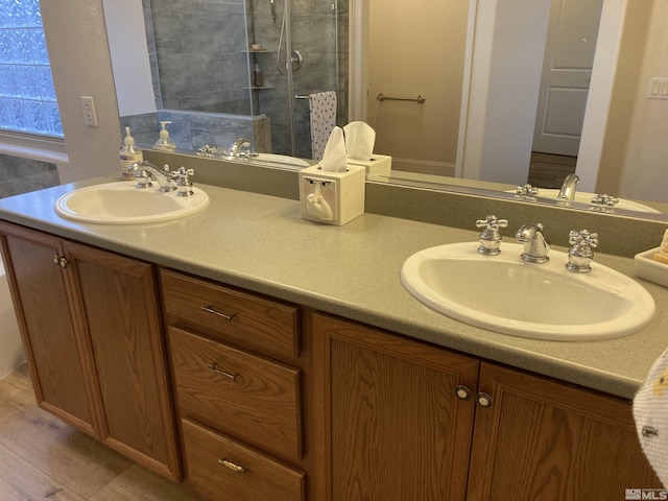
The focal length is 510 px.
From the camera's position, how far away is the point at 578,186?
52.5 inches

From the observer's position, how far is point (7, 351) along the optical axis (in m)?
2.32

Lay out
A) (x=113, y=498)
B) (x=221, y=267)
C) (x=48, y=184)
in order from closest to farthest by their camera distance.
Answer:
(x=221, y=267), (x=113, y=498), (x=48, y=184)

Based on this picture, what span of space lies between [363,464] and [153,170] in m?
1.21

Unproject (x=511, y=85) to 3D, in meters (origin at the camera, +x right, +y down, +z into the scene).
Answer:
(0.46, -0.43, 1.33)

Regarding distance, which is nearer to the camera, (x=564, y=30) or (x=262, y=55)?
(x=564, y=30)

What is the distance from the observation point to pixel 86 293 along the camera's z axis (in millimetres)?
1560

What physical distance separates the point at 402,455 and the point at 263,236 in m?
0.67

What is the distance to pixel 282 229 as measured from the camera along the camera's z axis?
4.83 feet

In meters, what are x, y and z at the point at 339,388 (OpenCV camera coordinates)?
(0.01, 0.31, 1.14)

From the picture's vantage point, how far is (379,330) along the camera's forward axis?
1040mm

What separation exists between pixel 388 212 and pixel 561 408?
2.72 feet

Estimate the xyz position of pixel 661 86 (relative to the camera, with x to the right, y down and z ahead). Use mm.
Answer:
(751, -377, 1173)

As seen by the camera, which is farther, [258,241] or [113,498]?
[113,498]

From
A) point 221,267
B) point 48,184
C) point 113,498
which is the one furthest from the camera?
point 48,184

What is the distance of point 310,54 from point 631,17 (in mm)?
919

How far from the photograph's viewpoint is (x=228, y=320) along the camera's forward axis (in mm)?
1268

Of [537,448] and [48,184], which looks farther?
[48,184]

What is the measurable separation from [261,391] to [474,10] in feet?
3.71

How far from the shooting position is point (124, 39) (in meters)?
2.07

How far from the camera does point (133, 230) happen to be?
1.48 m

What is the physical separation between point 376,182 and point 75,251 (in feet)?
3.02

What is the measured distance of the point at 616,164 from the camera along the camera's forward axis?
128 centimetres
